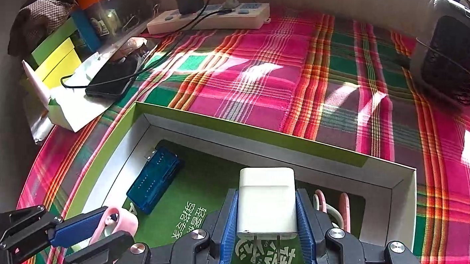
### If I tell someone standing where the camera is to look left of the charger to find the pink clip, is that correct advice?
a. yes
b. no
b.

### From the camera's view, does putting your hand on the left side of the charger and pushing move the charger toward the pink clip?
a. yes
b. no
a.

